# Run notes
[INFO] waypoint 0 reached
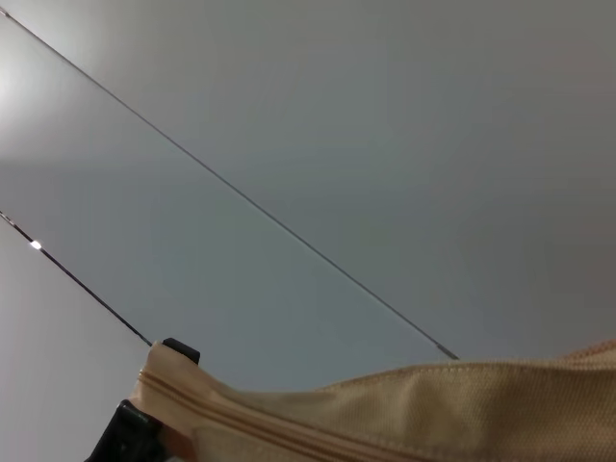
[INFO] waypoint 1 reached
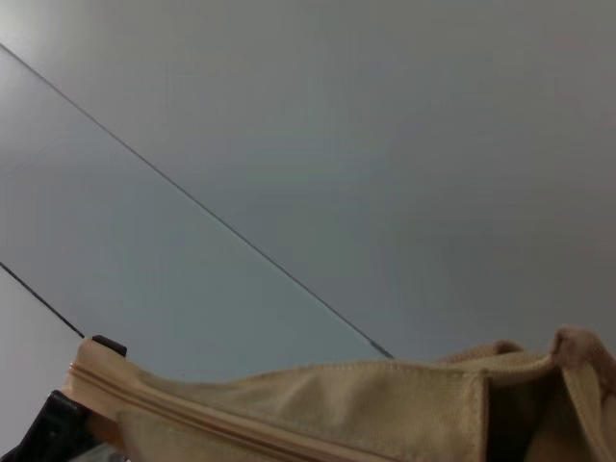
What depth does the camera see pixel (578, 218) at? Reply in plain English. That's 17.8 inches.
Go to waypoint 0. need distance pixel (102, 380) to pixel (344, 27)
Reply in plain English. roughly 26.4 inches
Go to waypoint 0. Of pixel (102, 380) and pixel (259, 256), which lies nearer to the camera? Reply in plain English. It's pixel (259, 256).
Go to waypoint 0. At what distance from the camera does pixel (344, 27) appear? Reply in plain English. About 19.1 inches.
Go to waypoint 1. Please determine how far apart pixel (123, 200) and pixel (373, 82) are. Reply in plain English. Close to 15.3 inches.
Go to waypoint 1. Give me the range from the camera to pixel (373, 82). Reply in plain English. 18.9 inches.
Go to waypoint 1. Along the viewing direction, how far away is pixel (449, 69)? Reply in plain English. Around 17.5 inches.
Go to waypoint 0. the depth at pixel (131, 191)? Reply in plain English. Around 30.6 inches.
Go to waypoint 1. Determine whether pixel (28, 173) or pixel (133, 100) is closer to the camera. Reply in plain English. Pixel (133, 100) is nearer.
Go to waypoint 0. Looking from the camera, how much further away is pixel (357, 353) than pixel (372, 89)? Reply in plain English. Roughly 7.0 inches farther from the camera.
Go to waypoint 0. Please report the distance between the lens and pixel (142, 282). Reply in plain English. 34.5 inches or so.
